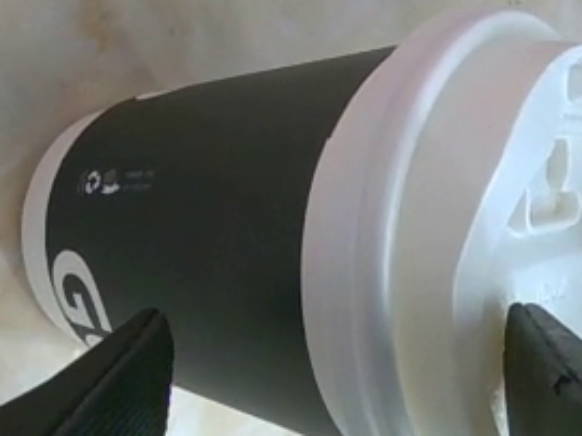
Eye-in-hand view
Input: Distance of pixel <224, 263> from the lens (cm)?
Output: 15.6 centimetres.
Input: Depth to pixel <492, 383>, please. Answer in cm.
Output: 14.3 centimetres.
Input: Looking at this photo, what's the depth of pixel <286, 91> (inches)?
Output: 6.5 inches.
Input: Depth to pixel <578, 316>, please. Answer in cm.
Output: 16.2 centimetres.
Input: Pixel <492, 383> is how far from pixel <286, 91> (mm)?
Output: 62 millimetres.
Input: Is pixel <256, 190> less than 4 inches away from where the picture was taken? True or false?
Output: False.
